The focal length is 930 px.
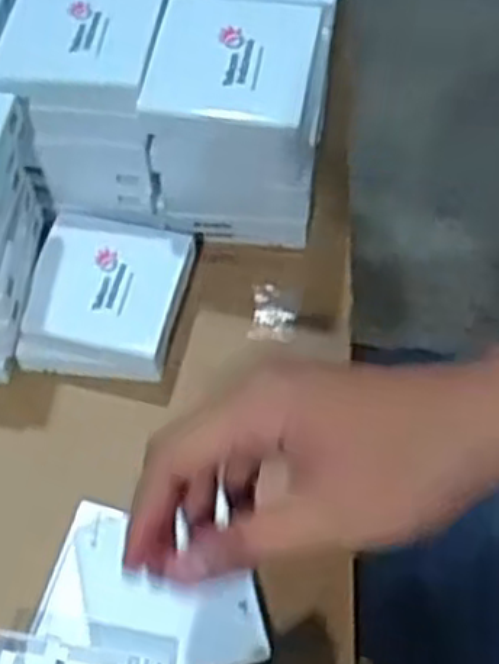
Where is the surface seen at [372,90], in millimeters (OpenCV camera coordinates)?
(223, -441, 1685)

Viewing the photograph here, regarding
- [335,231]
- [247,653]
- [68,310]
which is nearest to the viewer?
[247,653]

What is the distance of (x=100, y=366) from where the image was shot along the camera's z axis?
21.17 inches

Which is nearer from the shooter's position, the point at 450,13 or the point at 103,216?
the point at 103,216

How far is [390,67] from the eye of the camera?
64.90 inches

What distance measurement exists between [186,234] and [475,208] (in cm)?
97.1

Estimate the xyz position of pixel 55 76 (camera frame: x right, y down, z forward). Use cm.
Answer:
(-10.2, -13.5, 47.5)

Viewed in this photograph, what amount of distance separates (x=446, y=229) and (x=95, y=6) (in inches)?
41.12

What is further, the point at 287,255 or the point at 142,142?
the point at 287,255

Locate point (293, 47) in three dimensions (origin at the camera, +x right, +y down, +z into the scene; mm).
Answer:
(24, -150, 481)

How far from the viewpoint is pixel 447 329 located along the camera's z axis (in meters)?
1.362

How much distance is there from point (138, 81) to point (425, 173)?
3.403 ft

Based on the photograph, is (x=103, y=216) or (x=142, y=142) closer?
(x=142, y=142)

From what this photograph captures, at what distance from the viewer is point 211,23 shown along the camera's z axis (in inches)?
19.18

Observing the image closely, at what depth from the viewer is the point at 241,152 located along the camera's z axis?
495mm

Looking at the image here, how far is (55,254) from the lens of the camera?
0.549 metres

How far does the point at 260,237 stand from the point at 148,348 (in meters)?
0.113

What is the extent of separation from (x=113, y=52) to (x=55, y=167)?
0.269 feet

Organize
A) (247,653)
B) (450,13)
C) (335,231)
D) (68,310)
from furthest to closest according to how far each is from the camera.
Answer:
1. (450,13)
2. (335,231)
3. (68,310)
4. (247,653)

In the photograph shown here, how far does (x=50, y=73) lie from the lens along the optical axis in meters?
0.475

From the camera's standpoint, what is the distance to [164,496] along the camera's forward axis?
0.375 meters

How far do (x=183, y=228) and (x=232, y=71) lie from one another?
0.128 m

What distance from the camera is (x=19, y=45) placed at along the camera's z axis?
480 millimetres
